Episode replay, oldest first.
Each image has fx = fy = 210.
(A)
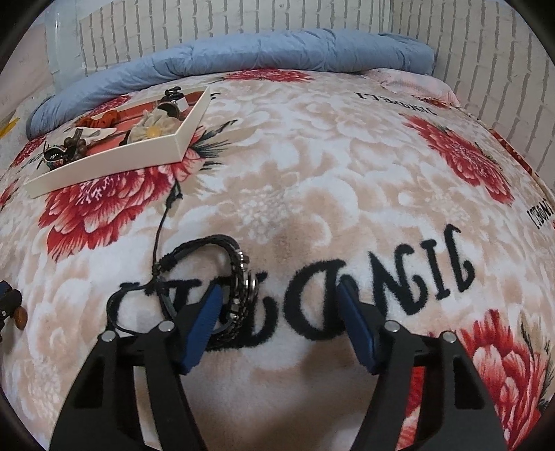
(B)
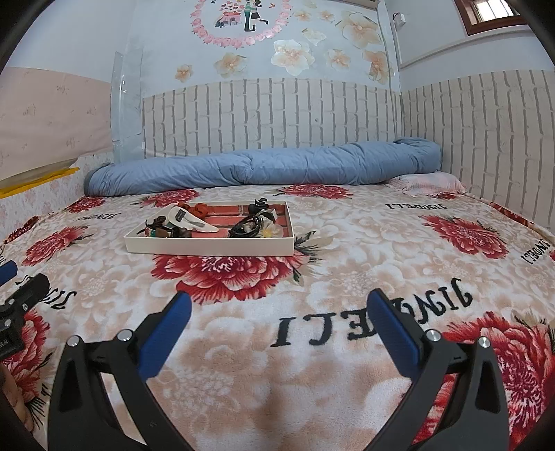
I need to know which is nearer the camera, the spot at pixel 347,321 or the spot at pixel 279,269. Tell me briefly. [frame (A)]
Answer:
Closer: the spot at pixel 347,321
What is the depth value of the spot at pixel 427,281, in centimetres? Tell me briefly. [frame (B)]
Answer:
Roughly 25.2 centimetres from the viewpoint.
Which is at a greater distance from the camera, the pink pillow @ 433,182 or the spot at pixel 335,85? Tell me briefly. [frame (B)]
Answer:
The spot at pixel 335,85.
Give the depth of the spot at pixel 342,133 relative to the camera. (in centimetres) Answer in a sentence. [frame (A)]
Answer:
It's about 24.6 centimetres away.
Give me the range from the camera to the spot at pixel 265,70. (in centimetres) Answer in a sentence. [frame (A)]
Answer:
That's 58.1 centimetres.
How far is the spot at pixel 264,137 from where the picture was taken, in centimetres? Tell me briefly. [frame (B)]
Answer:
Around 125.5 centimetres.
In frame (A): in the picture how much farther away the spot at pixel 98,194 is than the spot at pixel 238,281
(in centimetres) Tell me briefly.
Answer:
6.3 centimetres more distance.
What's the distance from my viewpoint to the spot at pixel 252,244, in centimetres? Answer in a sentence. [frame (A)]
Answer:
It's about 14.3 centimetres away.
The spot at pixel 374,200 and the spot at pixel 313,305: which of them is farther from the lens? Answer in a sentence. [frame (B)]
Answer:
The spot at pixel 374,200 is further away.
